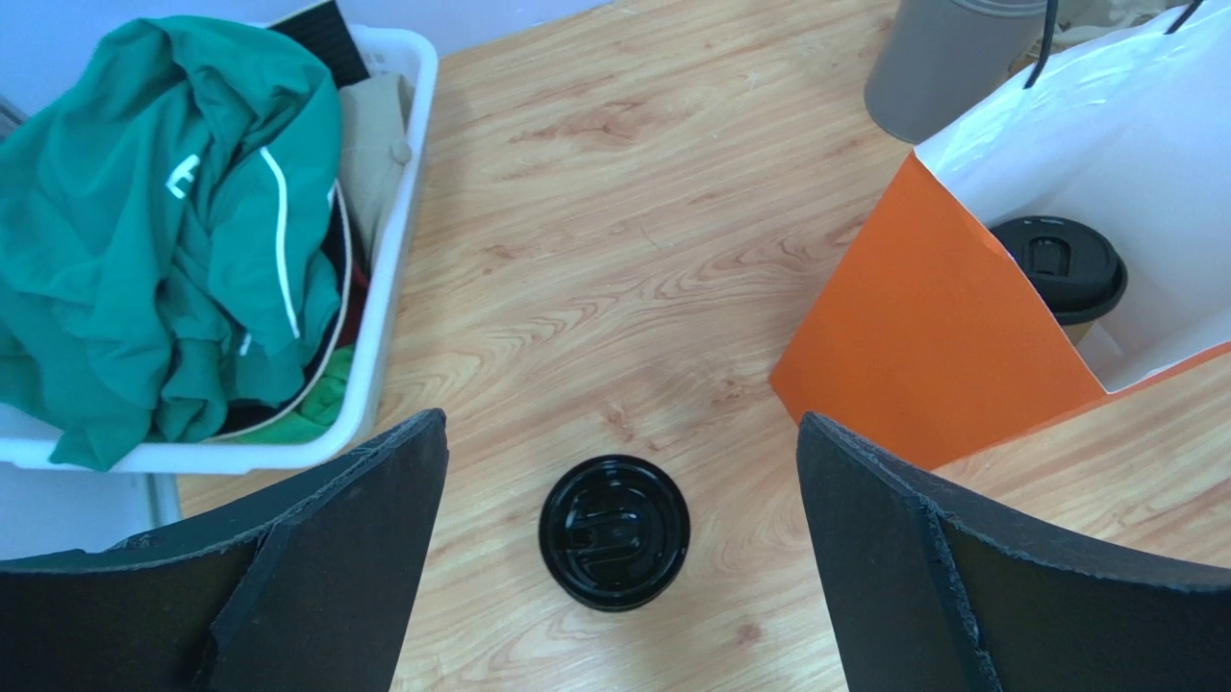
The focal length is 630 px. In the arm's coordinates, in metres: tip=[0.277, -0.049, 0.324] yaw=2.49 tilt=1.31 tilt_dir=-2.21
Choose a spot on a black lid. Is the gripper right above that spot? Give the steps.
Black lid: pixel (613, 522)
Where the gripper would land: (644, 556)
Error right in the image ≈ -0.020 m
Error up in the image ≈ 0.019 m
Image right, in the arm's axes = (cos(yaw), sin(yaw)) = (cos(2.49), sin(2.49)) = (-0.795, 0.606)
Image up, in the arm's axes = (-sin(yaw), cos(yaw)) = (-0.606, -0.795)
Move = error right × image right + error up × image up = -0.020 × (-0.795, 0.606) + 0.019 × (-0.606, -0.795) = (0.004, -0.027) m
New position = tip + move = (0.277, -0.049) + (0.004, -0.027) = (0.281, -0.076) m
Distance to move = √(0.004² + (-0.027)²) = 0.027 m
Lined up (within 0.02 m)? 0.027 ≥ 0.02, so no
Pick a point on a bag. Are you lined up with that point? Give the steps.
Bag: pixel (934, 358)
Where the gripper would land: (644, 556)
Error right in the image ≈ 0.134 m
Error up in the image ≈ 0.070 m
Image right, in the arm's axes = (cos(yaw), sin(yaw)) = (cos(2.49), sin(2.49)) = (-0.795, 0.606)
Image up, in the arm's axes = (-sin(yaw), cos(yaw)) = (-0.606, -0.795)
Move = error right × image right + error up × image up = 0.134 × (-0.795, 0.606) + 0.070 × (-0.606, -0.795) = (-0.149, 0.026) m
New position = tip + move = (0.277, -0.049) + (-0.149, 0.026) = (0.128, -0.023) m
Distance to move = √((-0.149)² + 0.026²) = 0.151 m
Lined up (within 0.02 m)? 0.151 ≥ 0.02, so no
